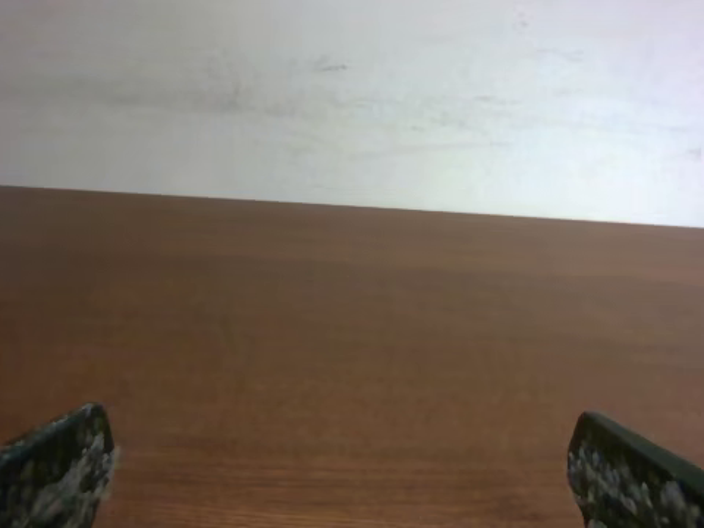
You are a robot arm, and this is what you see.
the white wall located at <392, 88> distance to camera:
22.1 inches.
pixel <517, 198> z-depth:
24.4 inches.
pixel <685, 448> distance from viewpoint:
12.3 inches.
